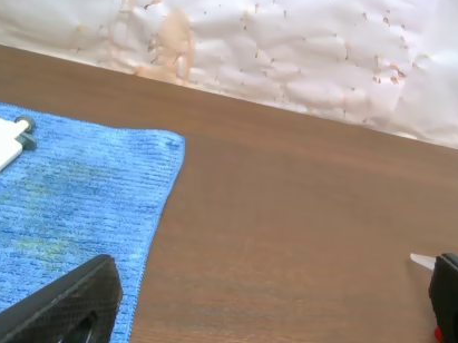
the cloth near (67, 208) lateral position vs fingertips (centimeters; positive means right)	-18.6
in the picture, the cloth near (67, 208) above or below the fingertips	above
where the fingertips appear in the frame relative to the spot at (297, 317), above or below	above
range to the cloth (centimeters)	31.4
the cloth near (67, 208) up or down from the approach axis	down
